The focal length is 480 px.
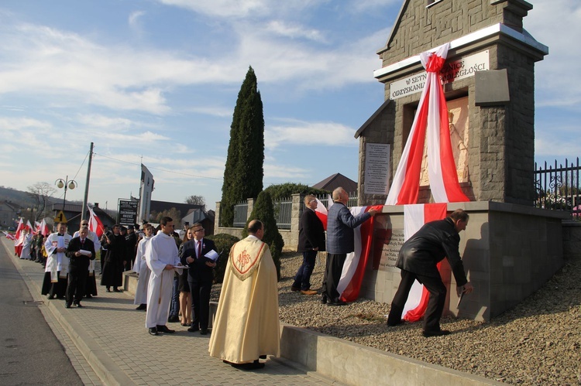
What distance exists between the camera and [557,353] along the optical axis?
4.97m

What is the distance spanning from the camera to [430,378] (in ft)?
14.9

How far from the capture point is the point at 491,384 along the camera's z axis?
4086mm

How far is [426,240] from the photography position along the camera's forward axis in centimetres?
613

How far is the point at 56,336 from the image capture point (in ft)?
27.7

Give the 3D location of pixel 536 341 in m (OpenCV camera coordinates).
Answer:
(2.73, 1.65, 5.37)

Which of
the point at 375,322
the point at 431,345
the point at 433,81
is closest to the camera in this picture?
the point at 431,345

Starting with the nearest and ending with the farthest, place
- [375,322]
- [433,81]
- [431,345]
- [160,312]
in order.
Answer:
[431,345] → [375,322] → [160,312] → [433,81]

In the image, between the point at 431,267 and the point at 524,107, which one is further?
the point at 524,107

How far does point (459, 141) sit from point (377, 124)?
209 cm

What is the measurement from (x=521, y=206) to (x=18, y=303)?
37.9ft

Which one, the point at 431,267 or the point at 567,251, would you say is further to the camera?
the point at 567,251

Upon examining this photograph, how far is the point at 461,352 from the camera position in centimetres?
525

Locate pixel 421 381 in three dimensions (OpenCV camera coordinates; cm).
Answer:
(125, 180, 460)

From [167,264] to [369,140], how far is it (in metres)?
5.53

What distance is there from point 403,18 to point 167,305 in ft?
27.4

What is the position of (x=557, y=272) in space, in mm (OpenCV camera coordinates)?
(4273, 1278, 7746)

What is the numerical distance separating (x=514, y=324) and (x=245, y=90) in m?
24.0

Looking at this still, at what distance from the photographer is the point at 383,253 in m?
8.25

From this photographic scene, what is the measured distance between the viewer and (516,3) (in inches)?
367

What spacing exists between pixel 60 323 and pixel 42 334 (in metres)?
1.04

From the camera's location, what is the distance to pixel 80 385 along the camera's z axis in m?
5.69
